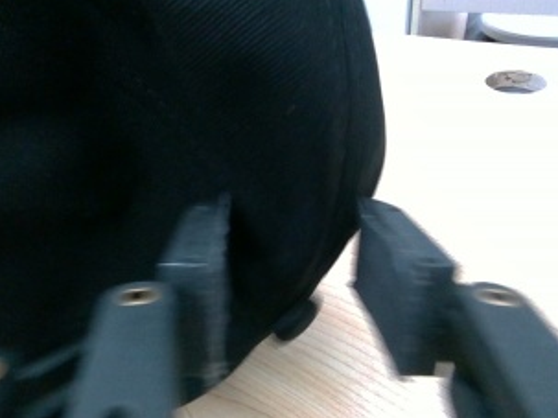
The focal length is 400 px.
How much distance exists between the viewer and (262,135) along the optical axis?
9.5 cm

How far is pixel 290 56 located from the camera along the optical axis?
0.09m

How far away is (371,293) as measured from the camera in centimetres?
9.0

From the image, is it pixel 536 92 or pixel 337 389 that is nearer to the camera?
pixel 337 389

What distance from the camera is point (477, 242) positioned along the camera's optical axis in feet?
0.79

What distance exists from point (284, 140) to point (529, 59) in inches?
16.38

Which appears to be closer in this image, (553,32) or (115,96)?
(115,96)

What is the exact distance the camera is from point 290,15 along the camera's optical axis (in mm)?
85

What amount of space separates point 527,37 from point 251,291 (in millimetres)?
1880

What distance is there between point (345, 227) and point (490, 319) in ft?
0.17

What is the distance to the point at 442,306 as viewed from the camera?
0.07 meters

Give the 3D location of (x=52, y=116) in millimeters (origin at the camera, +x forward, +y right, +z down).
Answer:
(107, -63, -26)

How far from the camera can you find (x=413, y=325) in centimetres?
7.5

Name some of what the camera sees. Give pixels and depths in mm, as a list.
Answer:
- cap (96, 122): 110 mm

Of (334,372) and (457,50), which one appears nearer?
(334,372)

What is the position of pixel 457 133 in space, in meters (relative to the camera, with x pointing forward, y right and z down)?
(0.326, 0.142, -0.060)

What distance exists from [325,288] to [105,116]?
0.15m

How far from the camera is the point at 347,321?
20.7cm
